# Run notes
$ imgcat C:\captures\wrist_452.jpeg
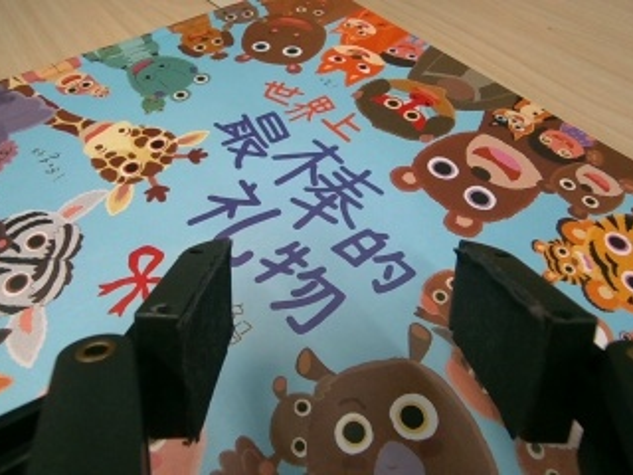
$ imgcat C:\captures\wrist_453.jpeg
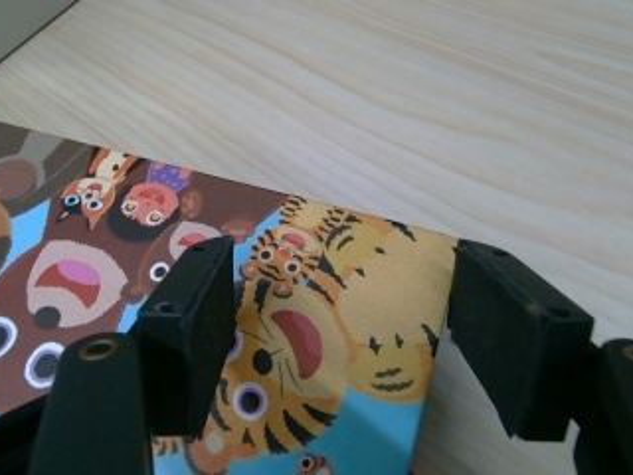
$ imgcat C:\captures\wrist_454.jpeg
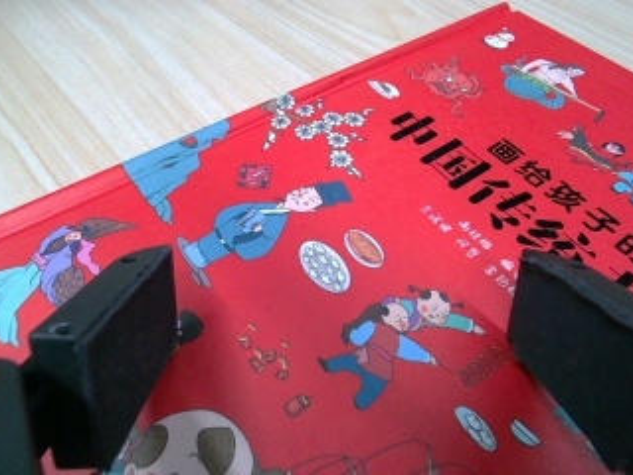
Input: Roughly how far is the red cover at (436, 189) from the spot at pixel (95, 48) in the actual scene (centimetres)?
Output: 15.9 centimetres
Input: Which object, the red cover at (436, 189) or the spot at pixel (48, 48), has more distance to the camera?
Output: the spot at pixel (48, 48)
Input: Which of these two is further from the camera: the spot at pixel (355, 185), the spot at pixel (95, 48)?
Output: the spot at pixel (95, 48)
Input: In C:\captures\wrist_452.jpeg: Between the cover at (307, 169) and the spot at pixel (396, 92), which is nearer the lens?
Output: the cover at (307, 169)
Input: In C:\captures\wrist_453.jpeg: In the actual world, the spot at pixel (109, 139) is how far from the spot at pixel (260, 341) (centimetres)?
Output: 13.9 centimetres
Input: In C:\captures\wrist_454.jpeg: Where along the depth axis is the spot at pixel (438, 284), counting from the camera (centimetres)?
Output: 11.1 centimetres
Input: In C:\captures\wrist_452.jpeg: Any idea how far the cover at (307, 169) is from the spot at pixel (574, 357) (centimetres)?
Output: 11.5 centimetres
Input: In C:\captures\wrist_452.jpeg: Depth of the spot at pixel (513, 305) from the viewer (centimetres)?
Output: 7.2 centimetres
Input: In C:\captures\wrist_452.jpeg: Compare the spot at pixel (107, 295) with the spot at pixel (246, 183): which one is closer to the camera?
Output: the spot at pixel (107, 295)
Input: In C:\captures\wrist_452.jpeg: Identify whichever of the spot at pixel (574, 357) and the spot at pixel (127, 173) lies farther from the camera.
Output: the spot at pixel (127, 173)
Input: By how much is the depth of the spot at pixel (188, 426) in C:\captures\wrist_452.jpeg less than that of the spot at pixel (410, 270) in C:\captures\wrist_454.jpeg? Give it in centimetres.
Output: 4.7 centimetres
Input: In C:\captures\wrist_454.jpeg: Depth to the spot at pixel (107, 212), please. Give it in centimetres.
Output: 12.1 centimetres
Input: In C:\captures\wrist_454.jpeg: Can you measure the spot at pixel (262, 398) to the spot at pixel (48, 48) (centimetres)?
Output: 18.3 centimetres
